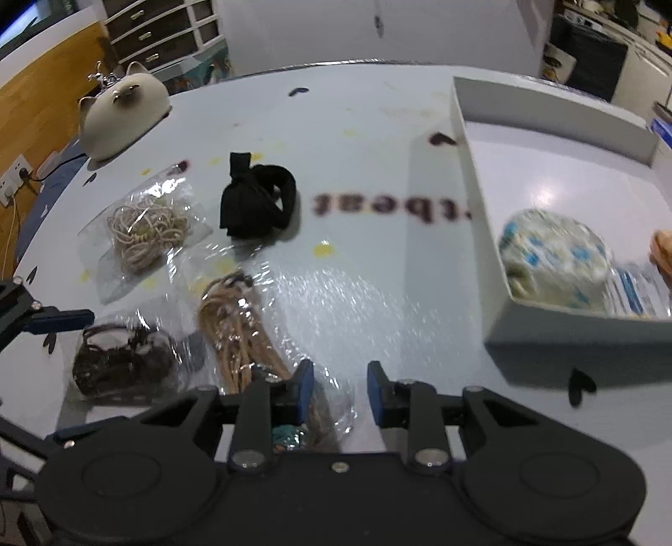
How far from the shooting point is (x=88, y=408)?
172 millimetres

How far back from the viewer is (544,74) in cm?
78.2

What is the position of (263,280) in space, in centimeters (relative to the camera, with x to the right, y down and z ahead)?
(-5.5, -0.8, 21.3)

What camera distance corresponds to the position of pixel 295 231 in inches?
9.15

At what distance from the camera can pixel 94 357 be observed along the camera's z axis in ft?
0.534

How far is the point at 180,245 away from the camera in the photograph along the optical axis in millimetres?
240

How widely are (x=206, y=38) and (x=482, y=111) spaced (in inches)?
38.45

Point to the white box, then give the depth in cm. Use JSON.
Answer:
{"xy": [475, 168], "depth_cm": 18.2}

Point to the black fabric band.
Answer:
(256, 202)

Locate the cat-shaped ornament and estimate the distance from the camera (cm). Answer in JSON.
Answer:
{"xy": [122, 114], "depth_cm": 33.4}

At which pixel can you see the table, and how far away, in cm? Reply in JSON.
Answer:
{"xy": [357, 126], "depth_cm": 30.0}

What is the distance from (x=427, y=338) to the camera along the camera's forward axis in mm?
179

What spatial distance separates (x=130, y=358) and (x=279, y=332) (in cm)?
10.3

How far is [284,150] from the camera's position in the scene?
0.956ft

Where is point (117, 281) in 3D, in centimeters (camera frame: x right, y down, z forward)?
(-20.6, -1.0, 23.2)

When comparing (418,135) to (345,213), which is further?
(418,135)

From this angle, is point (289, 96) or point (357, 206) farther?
point (289, 96)

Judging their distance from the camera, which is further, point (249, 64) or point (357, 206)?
point (249, 64)

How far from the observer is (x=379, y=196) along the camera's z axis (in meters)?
0.242

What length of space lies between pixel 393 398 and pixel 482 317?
0.112m

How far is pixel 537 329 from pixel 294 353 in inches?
5.53
